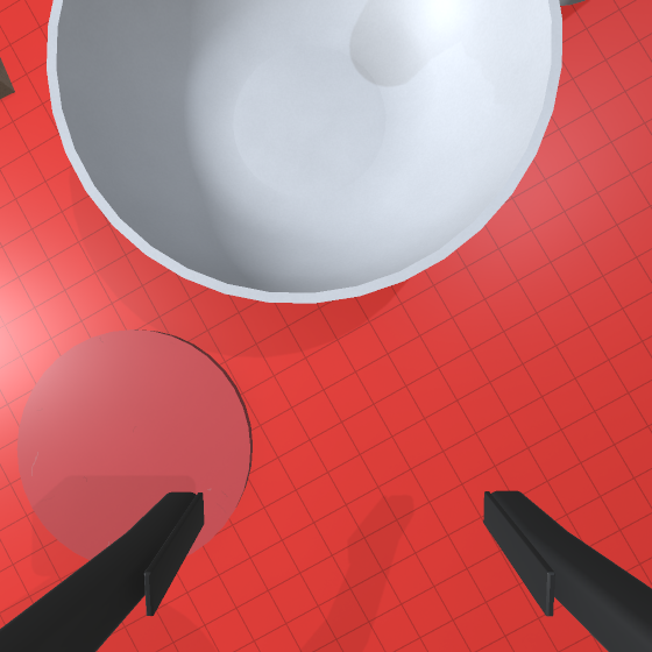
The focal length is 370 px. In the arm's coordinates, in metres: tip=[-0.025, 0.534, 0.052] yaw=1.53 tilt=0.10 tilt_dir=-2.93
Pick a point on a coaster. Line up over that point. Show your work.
Coaster: pixel (132, 438)
Going straight down, the gripper lands at: (342, 453)
Gap right in the picture ≈ -0.083 m
Gap up in the picture ≈ 0.008 m
Picture right, in the arm's axes = (cos(yaw), sin(yaw)) = (cos(1.53), sin(1.53)) = (0.041, 0.999)
Picture up, in the arm's axes = (-sin(yaw), cos(yaw)) = (-0.999, 0.041)
Move = gap right × picture right + gap up × picture up = -0.083 × (0.041, 0.999) + 0.008 × (-0.999, 0.041) = (-0.011, -0.083) m
New position = tip + move = (-0.025, 0.534) + (-0.011, -0.083) = (-0.036, 0.451) m
Distance to move = √((-0.011)² + (-0.083)²) = 0.084 m
Lined up before the move (within 0.02 m)? 0.084 ≥ 0.02, so no
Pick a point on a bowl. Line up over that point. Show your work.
Bowl: pixel (302, 130)
Going straight down, the gripper lands at: (342, 453)
Gap right in the picture ≈ -0.014 m
Gap up in the picture ≈ 0.129 m
Picture right, in the arm's axes = (cos(yaw), sin(yaw)) = (cos(1.53), sin(1.53)) = (0.041, 0.999)
Picture up, in the arm's axes = (-sin(yaw), cos(yaw)) = (-0.999, 0.041)
Move = gap right × picture right + gap up × picture up = -0.014 × (0.041, 0.999) + 0.129 × (-0.999, 0.041) = (-0.129, -0.009) m
New position = tip + move = (-0.025, 0.534) + (-0.129, -0.009) = (-0.154, 0.525) m
Distance to move = √((-0.129)² + (-0.009)²) = 0.129 m
Lined up before the move (within 0.02 m)? 0.129 ≥ 0.02, so no
